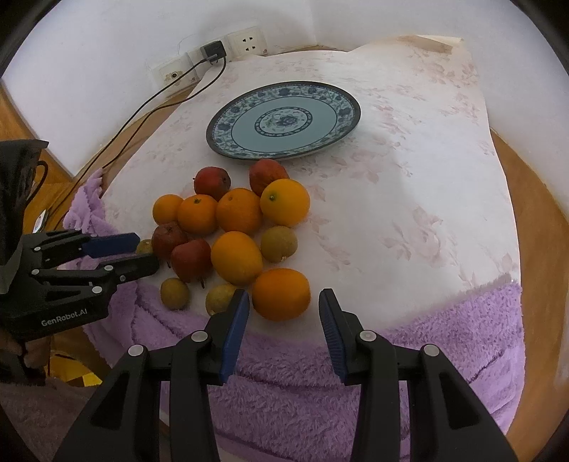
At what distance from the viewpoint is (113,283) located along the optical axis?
0.370ft

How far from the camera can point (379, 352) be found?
0.065 metres

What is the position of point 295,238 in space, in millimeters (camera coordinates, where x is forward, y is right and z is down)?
(143, 6, 0)

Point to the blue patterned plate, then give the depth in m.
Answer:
[350,103], 0.211 m

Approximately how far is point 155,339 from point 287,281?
9.9 centimetres

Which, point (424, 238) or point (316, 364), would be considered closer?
point (316, 364)

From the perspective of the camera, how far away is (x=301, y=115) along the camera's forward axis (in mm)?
229

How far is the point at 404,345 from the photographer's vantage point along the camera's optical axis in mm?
106

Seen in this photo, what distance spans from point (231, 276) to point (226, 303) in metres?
0.017

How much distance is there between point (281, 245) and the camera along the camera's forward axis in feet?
0.455

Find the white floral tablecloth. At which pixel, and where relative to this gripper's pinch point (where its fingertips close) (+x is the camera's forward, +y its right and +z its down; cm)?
(408,178), offset (3.9, 10.9, -9.0)

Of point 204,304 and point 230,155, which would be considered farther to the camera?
point 230,155

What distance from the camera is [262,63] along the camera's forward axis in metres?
0.330

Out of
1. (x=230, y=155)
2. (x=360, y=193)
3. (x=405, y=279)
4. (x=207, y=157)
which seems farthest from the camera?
(x=207, y=157)

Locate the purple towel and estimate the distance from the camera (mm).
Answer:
[444,320], 105 mm

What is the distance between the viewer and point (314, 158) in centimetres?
19.5

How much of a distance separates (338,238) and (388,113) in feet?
0.630

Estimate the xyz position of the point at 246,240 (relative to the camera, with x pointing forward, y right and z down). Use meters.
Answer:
(0.135, -0.024, 0.001)

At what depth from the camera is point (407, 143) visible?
0.620 ft

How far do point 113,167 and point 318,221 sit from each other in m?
0.381
